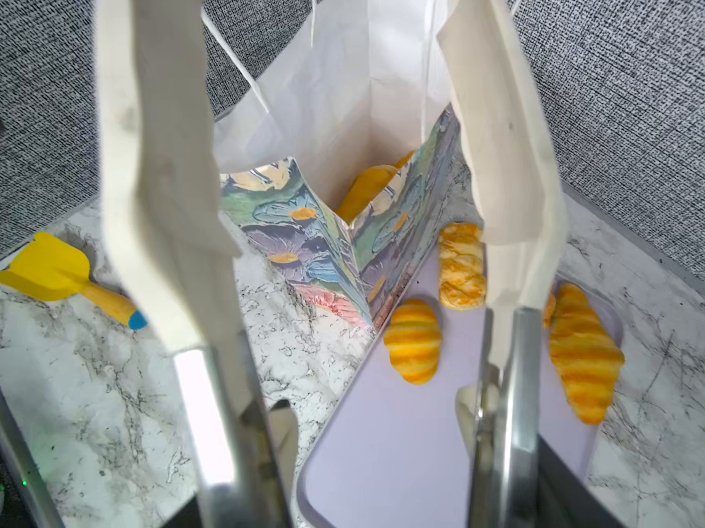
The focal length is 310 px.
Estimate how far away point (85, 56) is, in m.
0.41
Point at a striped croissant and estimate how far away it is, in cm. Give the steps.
Pixel: (585, 352)
Endpoints: (554, 365), (613, 341)
Apparent size = √((613 - 554)² + (365 - 341)²) = 64 px
Real size ≈ 7.0 cm
Depth = focal length × real size / apparent size = 310 × 7.0 / 64 = 33.9 cm
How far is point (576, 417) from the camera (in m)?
0.36
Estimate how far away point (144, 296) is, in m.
0.05
